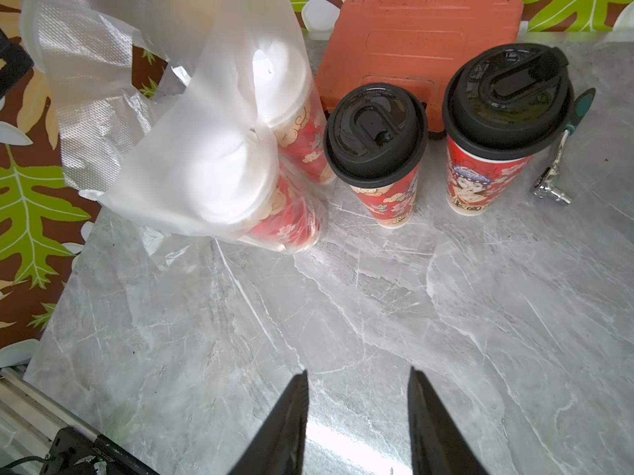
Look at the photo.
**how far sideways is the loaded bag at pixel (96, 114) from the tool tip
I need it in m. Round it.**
Something like 0.19 metres to the left.

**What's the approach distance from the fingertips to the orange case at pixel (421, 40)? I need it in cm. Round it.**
Looks like 39 centimetres.

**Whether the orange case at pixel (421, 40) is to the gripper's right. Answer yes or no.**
Yes.

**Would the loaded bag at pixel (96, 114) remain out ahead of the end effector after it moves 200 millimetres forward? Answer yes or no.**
No.

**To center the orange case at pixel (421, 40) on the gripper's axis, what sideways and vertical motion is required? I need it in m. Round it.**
Go 0.10 metres to the right and 0.15 metres up.

